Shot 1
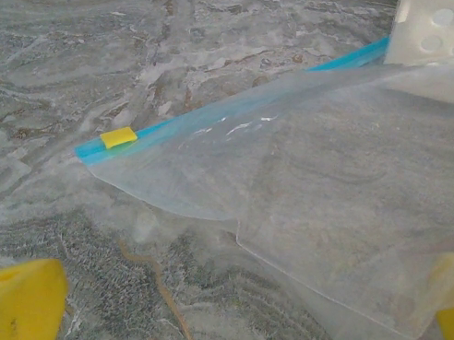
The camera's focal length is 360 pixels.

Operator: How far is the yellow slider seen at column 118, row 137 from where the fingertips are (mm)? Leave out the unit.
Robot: 135
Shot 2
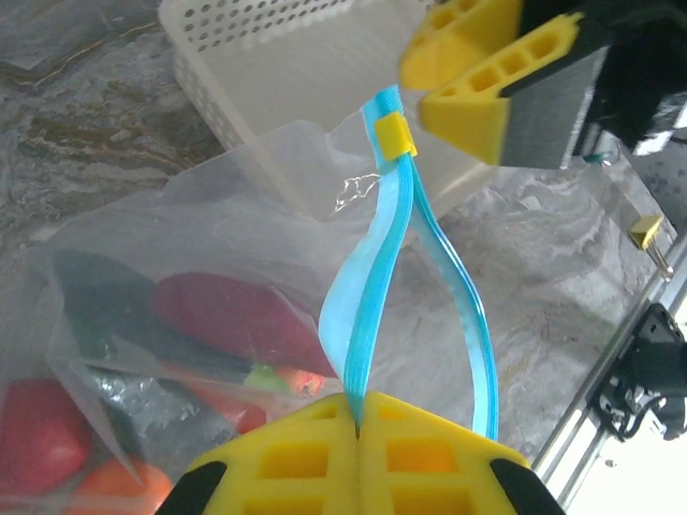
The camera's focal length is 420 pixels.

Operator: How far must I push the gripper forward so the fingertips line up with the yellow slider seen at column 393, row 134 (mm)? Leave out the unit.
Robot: 52
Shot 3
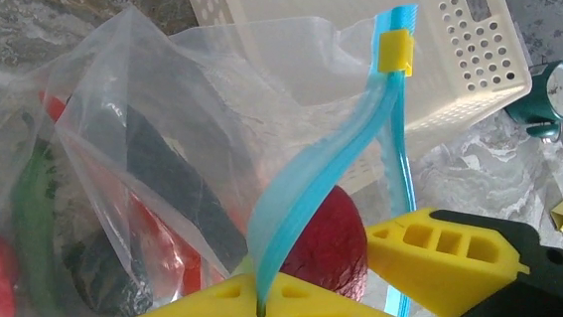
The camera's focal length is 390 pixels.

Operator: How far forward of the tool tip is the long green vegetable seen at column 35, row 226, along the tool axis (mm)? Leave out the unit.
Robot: 143
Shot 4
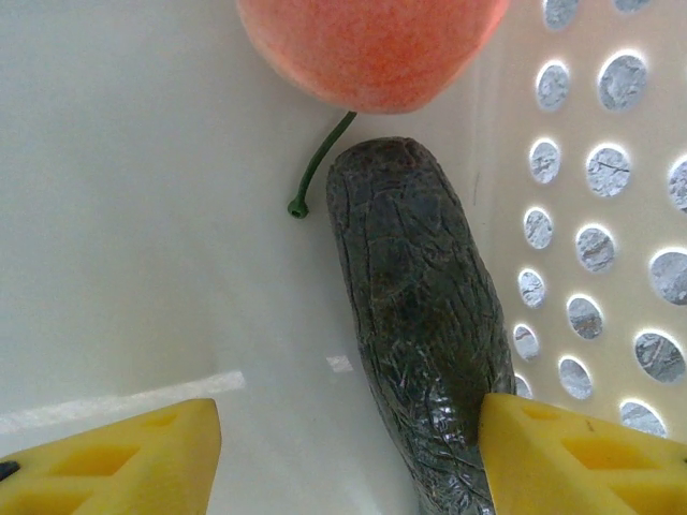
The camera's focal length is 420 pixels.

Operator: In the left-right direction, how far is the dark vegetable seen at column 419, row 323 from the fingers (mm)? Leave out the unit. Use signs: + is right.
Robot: +13
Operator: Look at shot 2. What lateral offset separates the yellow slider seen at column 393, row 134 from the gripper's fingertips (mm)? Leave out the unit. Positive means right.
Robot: +10
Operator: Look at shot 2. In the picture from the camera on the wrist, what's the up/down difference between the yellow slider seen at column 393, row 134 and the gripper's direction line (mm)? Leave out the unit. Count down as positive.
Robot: -52
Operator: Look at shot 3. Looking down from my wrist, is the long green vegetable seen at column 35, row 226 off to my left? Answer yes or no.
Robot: yes
